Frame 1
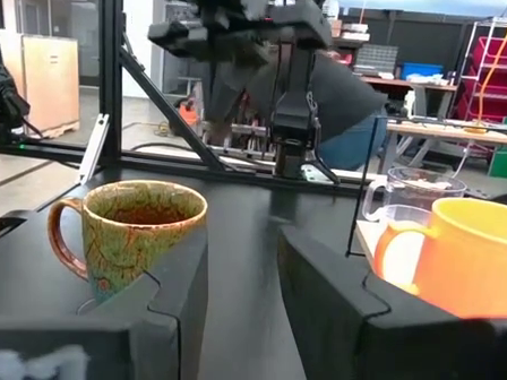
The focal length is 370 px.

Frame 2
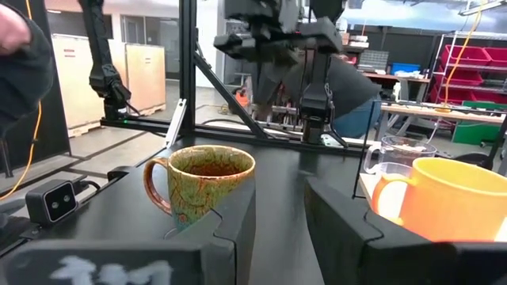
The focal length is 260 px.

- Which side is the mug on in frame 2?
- Right
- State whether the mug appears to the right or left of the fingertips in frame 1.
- Right
